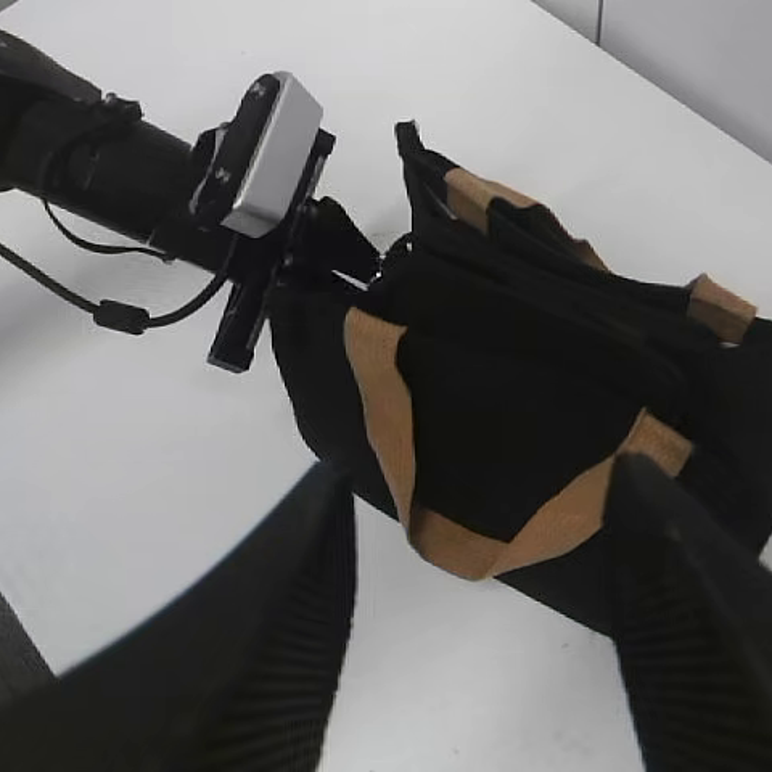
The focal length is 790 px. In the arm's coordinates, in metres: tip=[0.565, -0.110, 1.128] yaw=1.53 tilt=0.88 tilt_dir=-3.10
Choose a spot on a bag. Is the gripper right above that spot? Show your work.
Bag: at (534, 370)
Going straight down, the gripper lands at: (534, 674)
Offset right in the image ≈ 0.008 m
Offset up in the image ≈ 0.105 m
Image right, in the arm's axes = (cos(yaw), sin(yaw)) = (cos(1.53), sin(1.53)) = (0.041, 0.999)
Image up, in the arm's axes = (-sin(yaw), cos(yaw)) = (-0.999, 0.041)
Move = offset right × image right + offset up × image up = 0.008 × (0.041, 0.999) + 0.105 × (-0.999, 0.041) = (-0.105, 0.012) m
Goal = tip + move = (0.565, -0.110) + (-0.105, 0.012) = (0.460, -0.098) m
Distance to move = √((-0.105)² + 0.012²) = 0.106 m
Lined up (within 0.02 m)? 0.106 ≥ 0.02, so no
